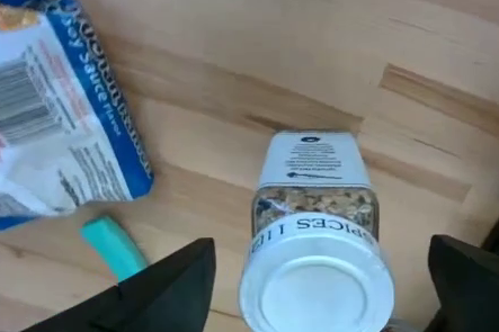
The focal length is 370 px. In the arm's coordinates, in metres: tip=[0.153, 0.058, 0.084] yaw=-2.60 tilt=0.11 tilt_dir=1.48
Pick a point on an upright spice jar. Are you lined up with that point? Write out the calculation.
Upright spice jar: pixel (315, 262)
Going straight down, the gripper lands at: (332, 257)
Error right in the image ≈ -0.006 m
Error up in the image ≈ 0.008 m
Image right, in the arm's axes = (cos(yaw), sin(yaw)) = (cos(-2.60), sin(-2.60)) = (-0.857, -0.516)
Image up, in the arm's axes = (-sin(yaw), cos(yaw)) = (0.516, -0.857)
Move = error right · image right + error up · image up = -0.006 · (-0.857, -0.516) + 0.008 · (0.516, -0.857) = (0.009, -0.004) m
Target = tip + move = (0.153, 0.058) + (0.009, -0.004) = (0.162, 0.054) m
Distance to move = √(0.009² + (-0.004)²) = 0.010 m
Lined up (within 0.02 m)? 0.010 < 0.02, so yes
